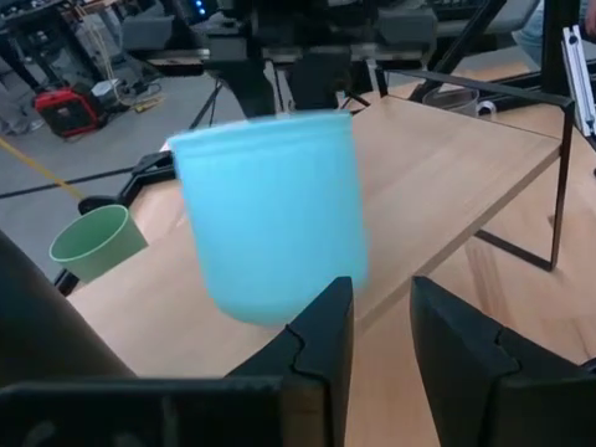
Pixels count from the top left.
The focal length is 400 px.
On which side, left or right, of the fingers is the black cup at <21, 337>? Reply in plain English.
Left, as far as I can tell.
What's the distance to the black cup at <21, 337> from the camera position, in inches? Reply in plain English.
5.7 inches from the camera.
Give the up/down error between the gripper's forward axis and the black cup at <21, 337>, measured in the wrist camera view. I need it in inches. Reply in plain English.
Shift 1.2 inches down to line up.
